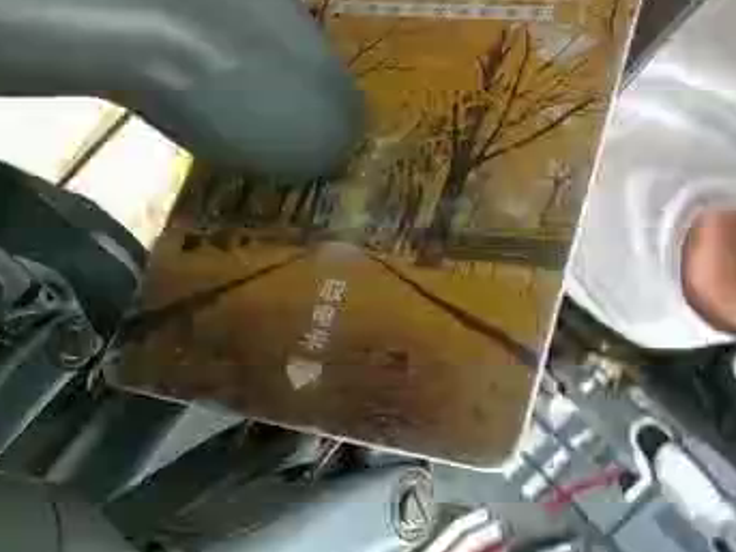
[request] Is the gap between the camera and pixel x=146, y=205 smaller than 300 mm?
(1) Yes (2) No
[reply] 2
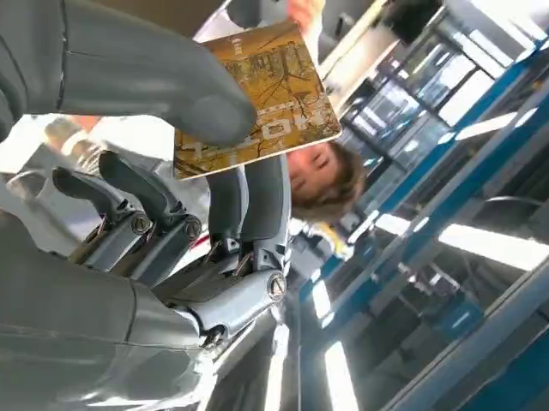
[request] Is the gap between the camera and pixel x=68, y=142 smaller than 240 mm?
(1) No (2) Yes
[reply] 1
